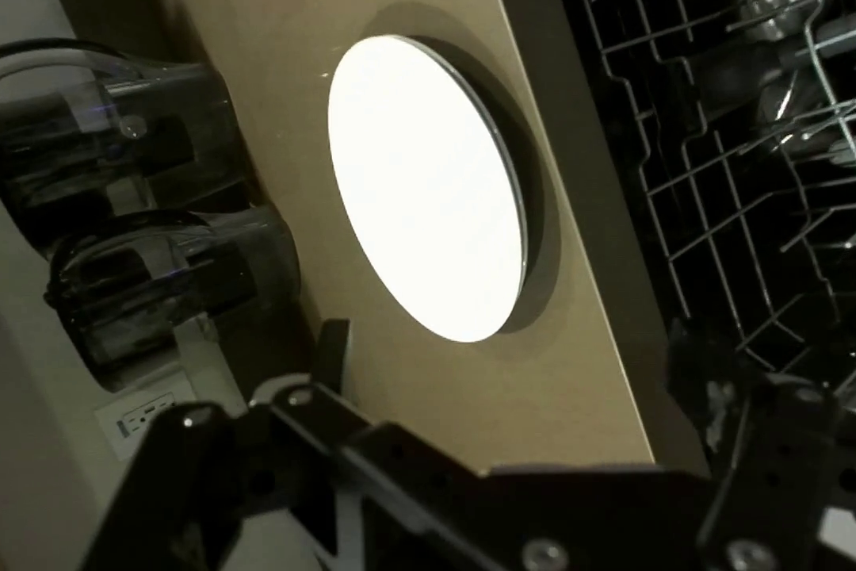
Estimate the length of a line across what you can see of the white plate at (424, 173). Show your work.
Real span ≈ 19.3 cm
Edge pixels: (371, 38), (486, 337)
Apparent span = √((486 − 371)² + (337 − 38)²) = 320 px
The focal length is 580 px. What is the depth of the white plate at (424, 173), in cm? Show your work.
Depth = focal length × real span ÷ apparent span = 580 × 19.3 ÷ 320 = 35.0 cm
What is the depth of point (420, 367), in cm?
54.2
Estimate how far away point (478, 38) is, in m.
0.31
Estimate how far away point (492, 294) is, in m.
0.35
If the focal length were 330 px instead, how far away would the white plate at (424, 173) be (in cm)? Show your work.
Depth = focal length × real span ÷ apparent span = 330 × 19.3 ÷ 320 = 19.9 cm
